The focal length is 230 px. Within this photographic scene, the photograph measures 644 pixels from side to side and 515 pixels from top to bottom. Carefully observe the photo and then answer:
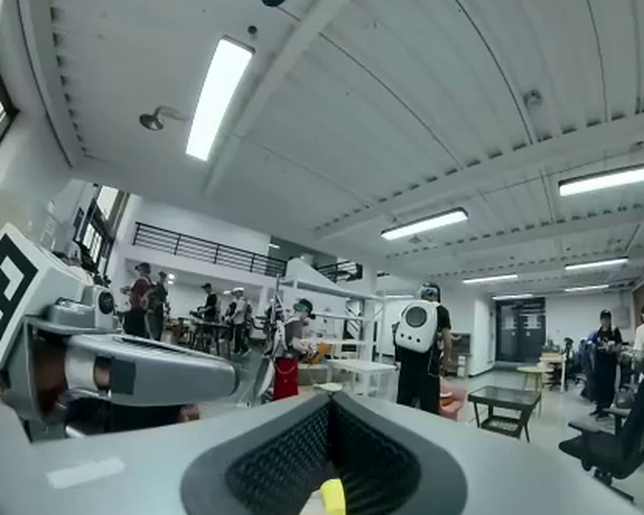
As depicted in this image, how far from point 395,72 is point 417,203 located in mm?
1516

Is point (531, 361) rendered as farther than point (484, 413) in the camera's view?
Yes

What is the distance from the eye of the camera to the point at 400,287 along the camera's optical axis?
18.499 feet

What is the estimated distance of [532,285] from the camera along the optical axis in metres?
4.552

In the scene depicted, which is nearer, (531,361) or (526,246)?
(526,246)

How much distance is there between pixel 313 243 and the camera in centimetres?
442.0

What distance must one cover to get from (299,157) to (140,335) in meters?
3.827

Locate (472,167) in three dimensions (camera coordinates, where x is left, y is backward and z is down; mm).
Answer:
(-1531, -2126, -968)

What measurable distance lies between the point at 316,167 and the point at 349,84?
110.4 cm

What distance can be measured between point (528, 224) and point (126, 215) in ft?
34.471

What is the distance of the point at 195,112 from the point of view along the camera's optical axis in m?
1.476

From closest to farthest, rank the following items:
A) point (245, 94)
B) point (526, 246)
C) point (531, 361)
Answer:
point (245, 94) < point (526, 246) < point (531, 361)

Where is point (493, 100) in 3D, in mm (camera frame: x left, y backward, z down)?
(-1305, -1418, -1264)

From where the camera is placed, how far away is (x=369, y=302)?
181.01 inches

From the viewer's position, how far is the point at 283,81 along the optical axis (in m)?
1.625

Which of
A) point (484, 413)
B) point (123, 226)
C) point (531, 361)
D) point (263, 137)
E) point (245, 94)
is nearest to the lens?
point (245, 94)

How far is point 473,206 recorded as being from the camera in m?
2.869

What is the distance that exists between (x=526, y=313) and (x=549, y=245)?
2326mm

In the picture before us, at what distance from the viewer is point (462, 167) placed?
2.210 metres

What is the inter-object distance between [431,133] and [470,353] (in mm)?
5653

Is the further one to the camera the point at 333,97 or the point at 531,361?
the point at 531,361

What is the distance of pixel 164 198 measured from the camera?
3.094 m

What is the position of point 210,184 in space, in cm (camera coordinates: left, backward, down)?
(136.4, -274.1, -91.6)
